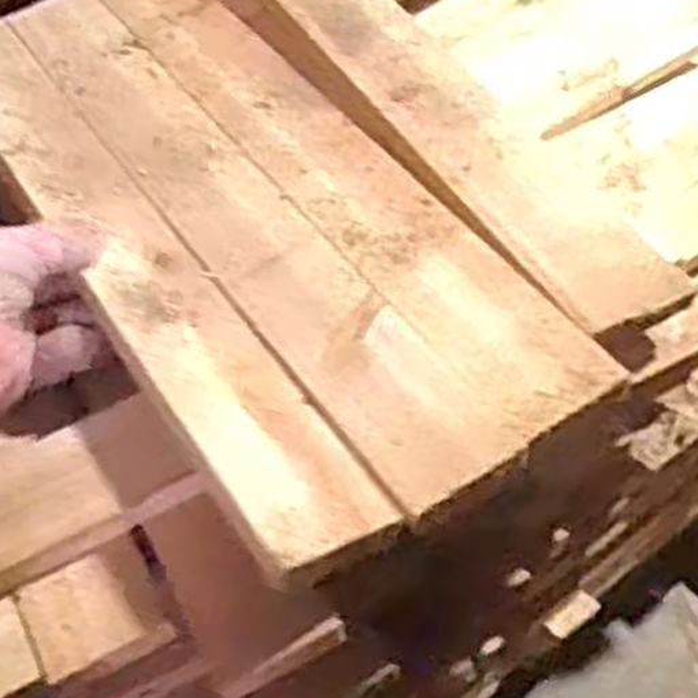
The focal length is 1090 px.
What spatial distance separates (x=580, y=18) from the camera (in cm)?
114.5

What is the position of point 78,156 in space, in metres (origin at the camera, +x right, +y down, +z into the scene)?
(-0.160, -0.114, 0.636)

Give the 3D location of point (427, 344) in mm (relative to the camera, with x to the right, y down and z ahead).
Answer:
(38, -2, 529)

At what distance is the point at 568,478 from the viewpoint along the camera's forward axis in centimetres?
86.6

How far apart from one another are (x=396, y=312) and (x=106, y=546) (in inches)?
7.16

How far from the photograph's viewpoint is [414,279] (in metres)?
0.555

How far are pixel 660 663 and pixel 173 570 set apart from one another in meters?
1.083

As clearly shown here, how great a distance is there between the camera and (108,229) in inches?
23.11

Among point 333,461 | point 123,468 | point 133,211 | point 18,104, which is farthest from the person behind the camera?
point 18,104

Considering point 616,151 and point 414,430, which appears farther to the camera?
point 616,151

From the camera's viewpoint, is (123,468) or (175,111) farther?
(175,111)

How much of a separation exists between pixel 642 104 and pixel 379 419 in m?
0.697

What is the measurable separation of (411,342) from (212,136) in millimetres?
200

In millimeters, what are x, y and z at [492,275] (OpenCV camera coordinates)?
(71, -37, 549)

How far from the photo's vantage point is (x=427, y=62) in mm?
654

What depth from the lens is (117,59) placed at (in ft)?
2.257

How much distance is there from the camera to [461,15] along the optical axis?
1.130 m

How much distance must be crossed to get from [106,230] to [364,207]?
141 mm

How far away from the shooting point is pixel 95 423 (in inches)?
21.83

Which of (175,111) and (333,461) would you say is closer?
(333,461)

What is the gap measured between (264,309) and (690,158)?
0.638 metres

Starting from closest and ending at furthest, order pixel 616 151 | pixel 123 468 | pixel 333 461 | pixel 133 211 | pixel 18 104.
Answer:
pixel 333 461
pixel 123 468
pixel 133 211
pixel 18 104
pixel 616 151

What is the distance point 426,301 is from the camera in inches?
21.44
